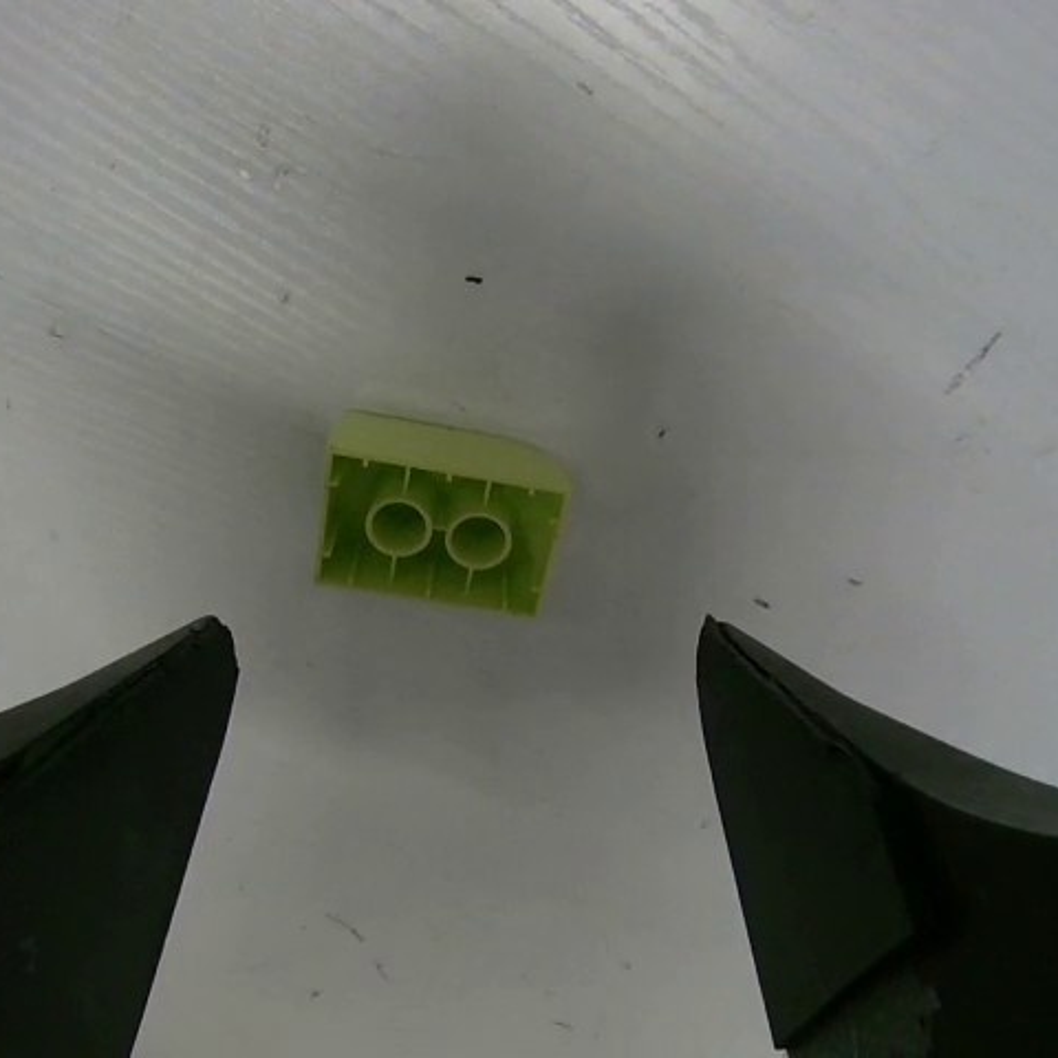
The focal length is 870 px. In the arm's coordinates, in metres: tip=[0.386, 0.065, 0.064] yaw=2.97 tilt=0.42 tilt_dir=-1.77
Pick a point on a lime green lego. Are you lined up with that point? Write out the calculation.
Lime green lego: pixel (439, 512)
Spot straight below the gripper: (468, 563)
Offset right in the picture: about -0.006 m
Offset up in the picture: about 0.010 m
Picture right, in the arm's axes = (cos(yaw), sin(yaw)) = (cos(2.97), sin(2.97)) = (-0.985, 0.171)
Picture up, in the arm's axes = (-sin(yaw), cos(yaw)) = (-0.171, -0.985)
Move = offset right * picture right + offset up * picture up = -0.006 * (-0.985, 0.171) + 0.010 * (-0.171, -0.985) = (0.004, -0.011) m
New position = tip + move = (0.386, 0.065) + (0.004, -0.011) = (0.390, 0.054) m
Distance to move = sqrt(0.004^2 + (-0.011)^2) = 0.012 m
Lined up (within 0.02 m)? 0.012 < 0.02, so yes
